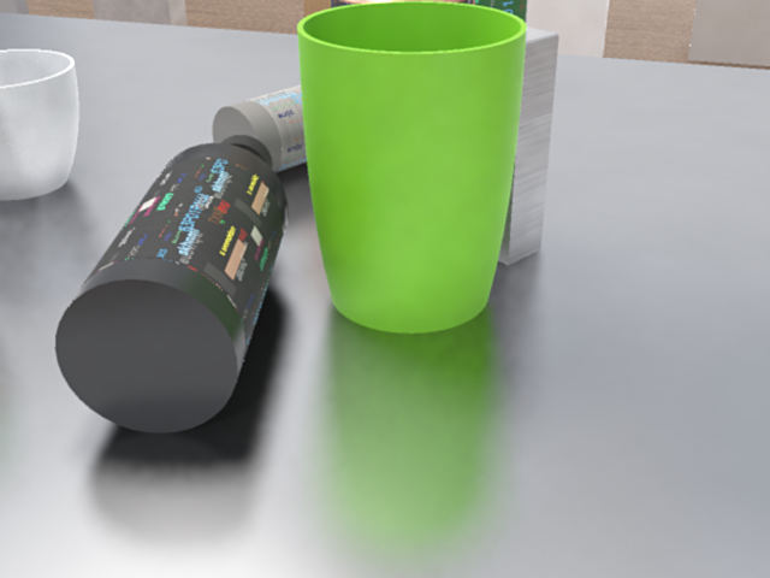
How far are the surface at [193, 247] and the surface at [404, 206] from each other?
8.0cm
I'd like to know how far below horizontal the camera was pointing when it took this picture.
29°
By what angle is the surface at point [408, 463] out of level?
0°
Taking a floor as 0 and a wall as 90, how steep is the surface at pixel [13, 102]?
88°
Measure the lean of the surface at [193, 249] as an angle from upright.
66°
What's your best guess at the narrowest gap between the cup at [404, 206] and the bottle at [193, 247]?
1.5cm
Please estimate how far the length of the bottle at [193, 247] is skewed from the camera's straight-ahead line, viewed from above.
3°
